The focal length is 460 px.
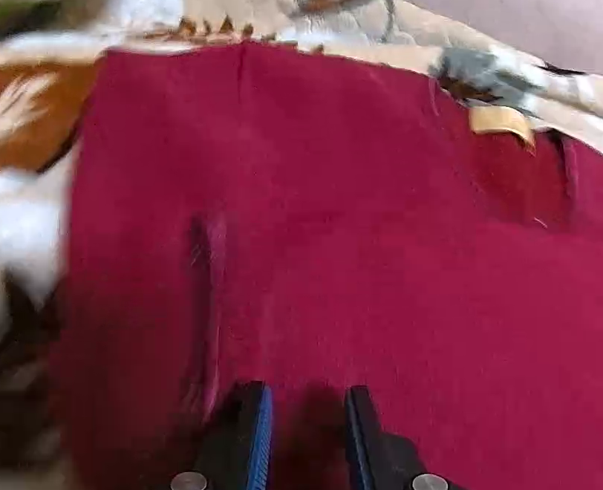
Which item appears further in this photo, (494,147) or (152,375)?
(494,147)

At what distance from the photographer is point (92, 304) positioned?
0.419 feet

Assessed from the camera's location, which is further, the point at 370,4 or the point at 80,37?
the point at 370,4

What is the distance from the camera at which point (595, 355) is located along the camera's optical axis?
162mm

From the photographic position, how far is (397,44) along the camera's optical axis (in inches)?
12.52

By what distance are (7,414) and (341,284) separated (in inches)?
4.64

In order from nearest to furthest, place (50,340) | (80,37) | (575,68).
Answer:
(50,340) → (80,37) → (575,68)

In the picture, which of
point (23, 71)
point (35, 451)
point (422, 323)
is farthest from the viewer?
point (23, 71)

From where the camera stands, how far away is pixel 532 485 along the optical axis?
123 mm

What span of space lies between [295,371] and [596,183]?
0.246 metres

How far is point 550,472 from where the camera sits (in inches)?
5.02

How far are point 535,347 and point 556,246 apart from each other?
6.6 centimetres

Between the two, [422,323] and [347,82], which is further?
[347,82]

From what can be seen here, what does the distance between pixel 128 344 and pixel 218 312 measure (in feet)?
0.093

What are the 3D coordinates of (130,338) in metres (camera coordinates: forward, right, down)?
(0.124, -0.050, 0.026)

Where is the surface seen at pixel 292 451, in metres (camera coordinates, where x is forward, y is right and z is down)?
(0.119, -0.003, 0.057)

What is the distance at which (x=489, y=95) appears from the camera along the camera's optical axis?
1.040 ft

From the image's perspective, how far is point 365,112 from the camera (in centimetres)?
22.3

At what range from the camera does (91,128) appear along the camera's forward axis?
0.154 meters

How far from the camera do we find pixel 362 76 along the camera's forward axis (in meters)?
0.238

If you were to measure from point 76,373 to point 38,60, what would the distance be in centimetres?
17.5

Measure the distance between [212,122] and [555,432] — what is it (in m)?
0.176

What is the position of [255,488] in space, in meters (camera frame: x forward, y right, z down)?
(0.076, -0.009, 0.045)
